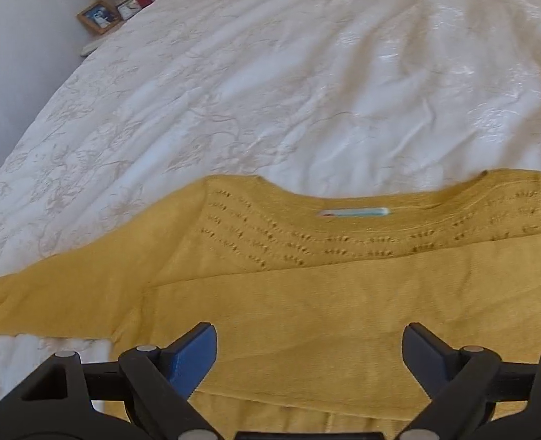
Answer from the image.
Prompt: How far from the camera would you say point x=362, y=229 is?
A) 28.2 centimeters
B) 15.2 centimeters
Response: A

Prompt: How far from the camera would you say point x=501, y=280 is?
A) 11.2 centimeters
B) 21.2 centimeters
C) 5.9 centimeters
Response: B

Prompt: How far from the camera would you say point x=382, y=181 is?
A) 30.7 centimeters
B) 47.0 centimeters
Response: A

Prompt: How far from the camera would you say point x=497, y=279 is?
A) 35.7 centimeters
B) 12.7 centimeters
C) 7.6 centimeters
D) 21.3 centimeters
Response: D

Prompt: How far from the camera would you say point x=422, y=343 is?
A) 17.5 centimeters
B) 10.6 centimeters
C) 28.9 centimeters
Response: B

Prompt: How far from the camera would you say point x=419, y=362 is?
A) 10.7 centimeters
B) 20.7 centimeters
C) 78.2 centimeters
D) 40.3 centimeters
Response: A

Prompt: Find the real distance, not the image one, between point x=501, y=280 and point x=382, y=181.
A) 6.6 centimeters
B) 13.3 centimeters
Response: B

